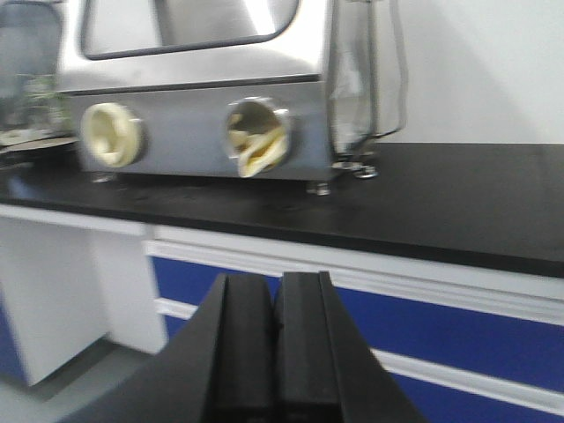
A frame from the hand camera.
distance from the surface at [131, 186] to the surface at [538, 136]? about 105.5 centimetres
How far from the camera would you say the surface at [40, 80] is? about 137.5 centimetres
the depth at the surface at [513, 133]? about 117.4 centimetres
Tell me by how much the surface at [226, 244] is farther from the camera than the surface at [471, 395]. about 13.1 centimetres
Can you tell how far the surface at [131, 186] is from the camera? about 107.7 centimetres
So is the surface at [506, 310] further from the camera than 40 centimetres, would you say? yes
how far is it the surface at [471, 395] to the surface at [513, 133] about 77.8 centimetres
